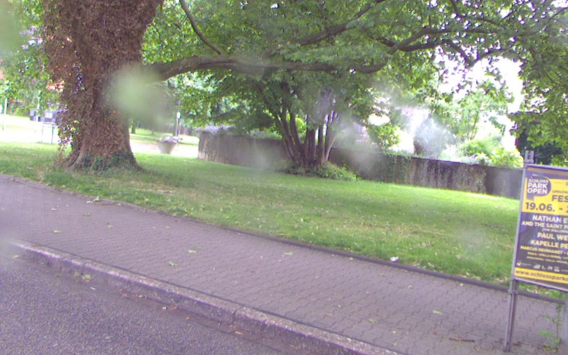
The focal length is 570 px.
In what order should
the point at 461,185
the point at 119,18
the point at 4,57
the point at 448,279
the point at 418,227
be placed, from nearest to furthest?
1. the point at 448,279
2. the point at 418,227
3. the point at 119,18
4. the point at 4,57
5. the point at 461,185

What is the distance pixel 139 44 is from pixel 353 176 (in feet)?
47.6

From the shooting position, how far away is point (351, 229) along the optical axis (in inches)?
374

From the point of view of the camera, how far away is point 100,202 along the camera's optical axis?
10.5 m

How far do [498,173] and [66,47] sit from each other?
19.0 meters

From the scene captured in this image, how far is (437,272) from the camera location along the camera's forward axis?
290 inches

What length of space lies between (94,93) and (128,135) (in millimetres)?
1215

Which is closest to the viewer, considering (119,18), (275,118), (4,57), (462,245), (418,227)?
(462,245)

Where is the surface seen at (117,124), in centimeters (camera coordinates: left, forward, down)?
(391, 1349, -120)

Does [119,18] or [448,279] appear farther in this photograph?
[119,18]

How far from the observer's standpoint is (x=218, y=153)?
3007cm

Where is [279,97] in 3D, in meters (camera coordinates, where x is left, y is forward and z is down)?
(0.17, 22.25, -2.99)

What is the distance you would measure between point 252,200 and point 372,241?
15.1ft

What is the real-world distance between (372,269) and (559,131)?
1311 centimetres

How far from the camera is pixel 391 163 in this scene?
86.8 ft

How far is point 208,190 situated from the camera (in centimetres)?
1318

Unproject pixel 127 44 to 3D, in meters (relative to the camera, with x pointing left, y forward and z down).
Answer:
(3.68, 13.44, -3.02)

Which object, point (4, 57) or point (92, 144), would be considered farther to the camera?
point (4, 57)

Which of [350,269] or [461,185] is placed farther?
[461,185]

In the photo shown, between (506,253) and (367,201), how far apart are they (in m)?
7.17

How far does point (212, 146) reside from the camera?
30263 millimetres

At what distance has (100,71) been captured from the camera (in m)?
13.0

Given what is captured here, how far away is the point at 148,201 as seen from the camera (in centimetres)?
1039
